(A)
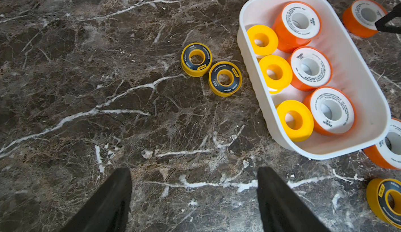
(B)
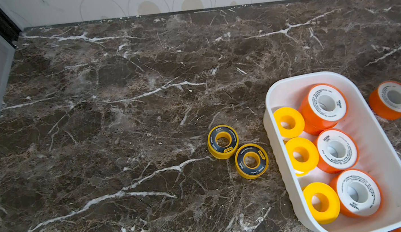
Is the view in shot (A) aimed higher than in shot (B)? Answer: no
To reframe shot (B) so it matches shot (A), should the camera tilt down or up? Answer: down
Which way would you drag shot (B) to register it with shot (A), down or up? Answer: up
